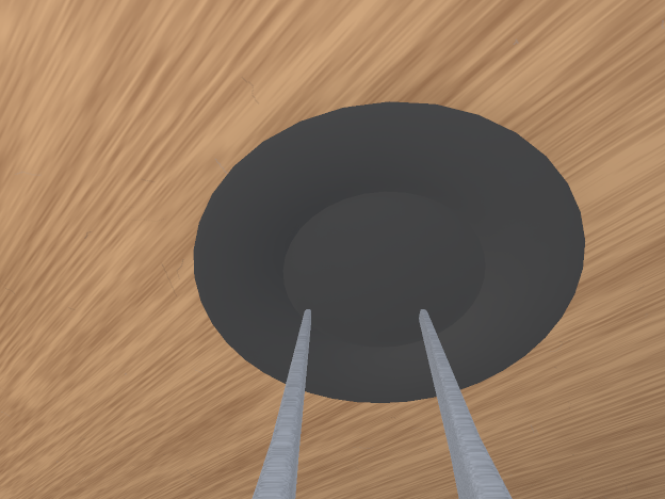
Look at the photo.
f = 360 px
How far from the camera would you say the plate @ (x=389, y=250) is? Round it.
6 inches
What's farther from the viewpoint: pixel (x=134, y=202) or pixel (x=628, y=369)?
Pixel (x=628, y=369)
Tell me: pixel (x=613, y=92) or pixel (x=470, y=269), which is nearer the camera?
Pixel (x=613, y=92)
